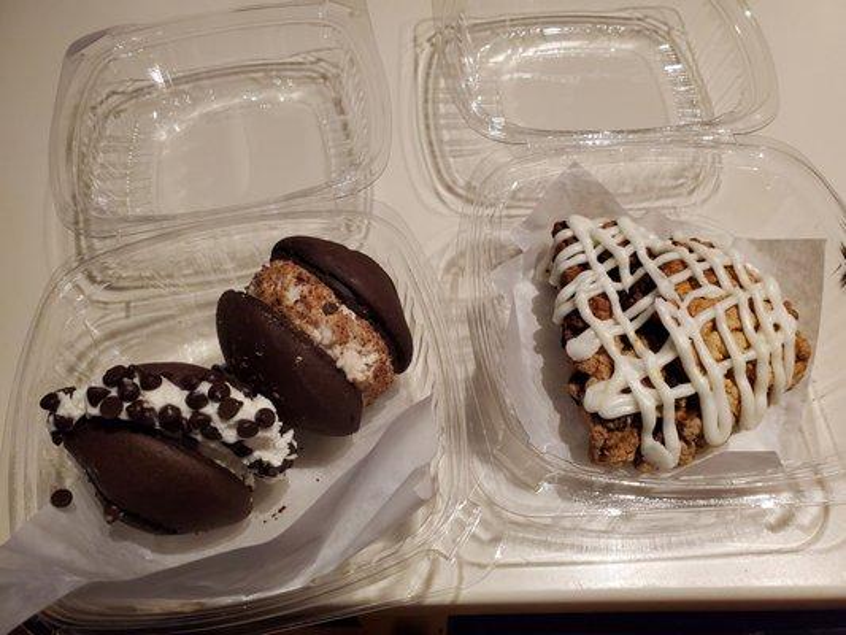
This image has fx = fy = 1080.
**Give me the depth of the scone at 667,342. Answer in a sentence.**
The depth is 40.3 centimeters.

**width of the scone at 667,342? Tell me briefly.**
Roughly 10.3 centimeters.

**Planning a pinch grasp on the white parchment paper liner at 553,364: how wide is it? Answer in a sentence.**
I'd say 12.2 centimeters.

**What's the physical length of the chocolate whoopie pie at 172,445? Answer in a sentence.**
I'd guess 8.5 centimeters.

